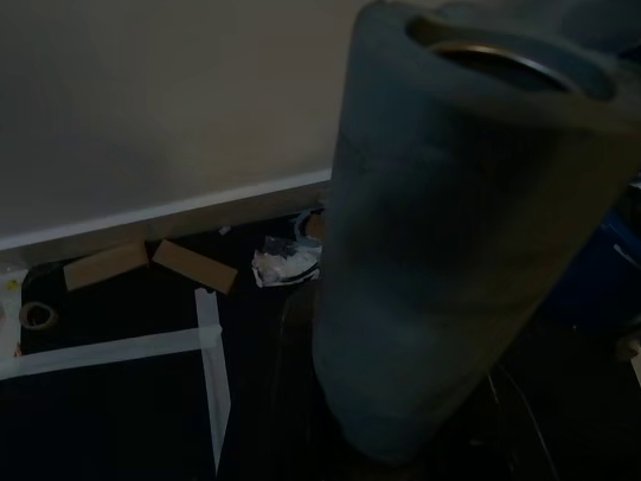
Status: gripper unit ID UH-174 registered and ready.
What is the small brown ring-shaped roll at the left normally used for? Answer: sticking or sealing things
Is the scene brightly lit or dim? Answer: dim
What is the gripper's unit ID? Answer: The gripper's unit ID is UH-174.
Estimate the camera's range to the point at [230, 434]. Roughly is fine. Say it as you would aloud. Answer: six centimetres
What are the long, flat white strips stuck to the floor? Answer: strips of tape
